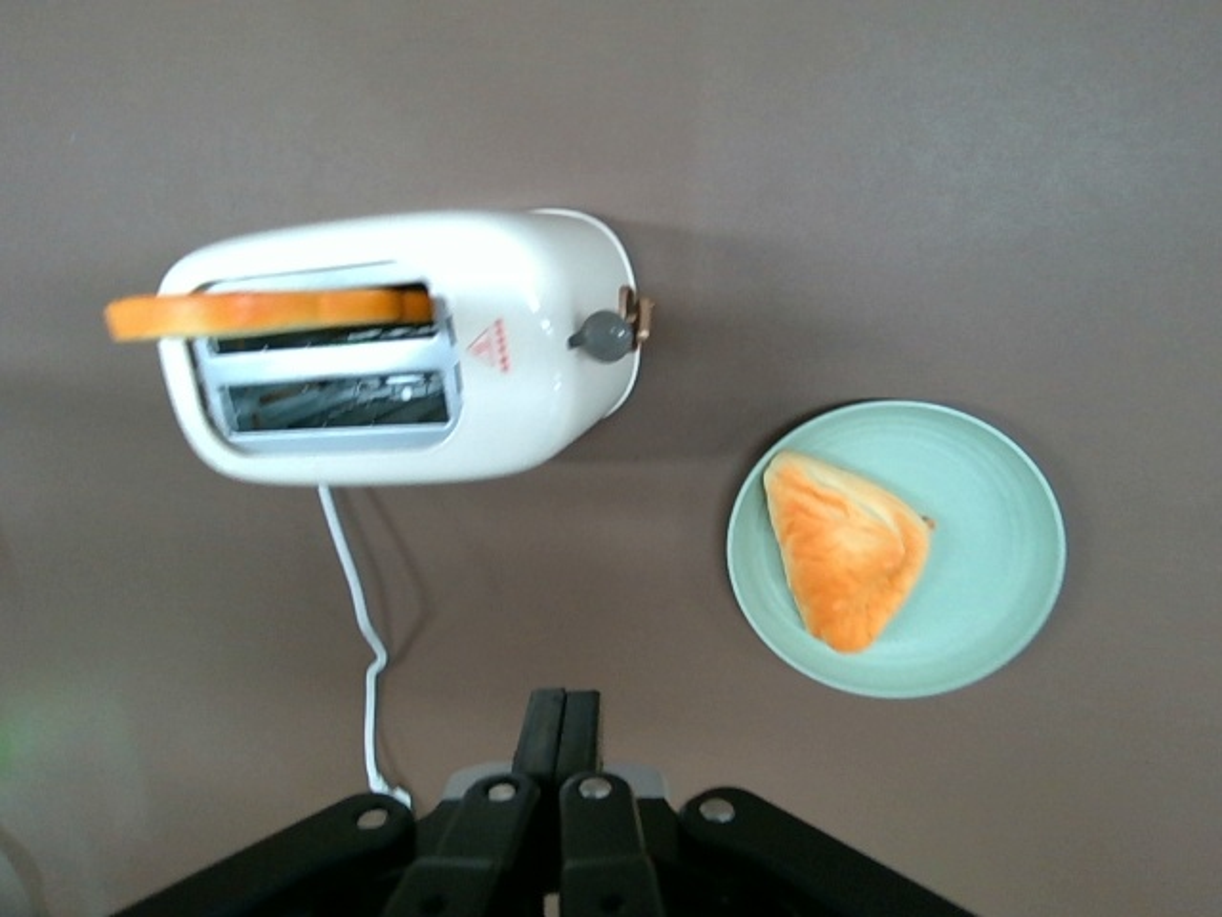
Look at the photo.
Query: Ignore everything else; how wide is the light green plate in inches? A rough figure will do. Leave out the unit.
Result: 8
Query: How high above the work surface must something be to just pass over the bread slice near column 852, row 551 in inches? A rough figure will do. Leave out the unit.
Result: 2
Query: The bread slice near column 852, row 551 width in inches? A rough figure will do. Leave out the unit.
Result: 4
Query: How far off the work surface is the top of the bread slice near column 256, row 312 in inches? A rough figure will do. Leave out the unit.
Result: 9
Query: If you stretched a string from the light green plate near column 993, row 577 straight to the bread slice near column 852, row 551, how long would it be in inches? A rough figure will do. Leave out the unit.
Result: 4
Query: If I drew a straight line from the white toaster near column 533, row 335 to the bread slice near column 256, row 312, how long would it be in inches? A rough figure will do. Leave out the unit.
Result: 4
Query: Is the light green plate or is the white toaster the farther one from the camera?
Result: light green plate
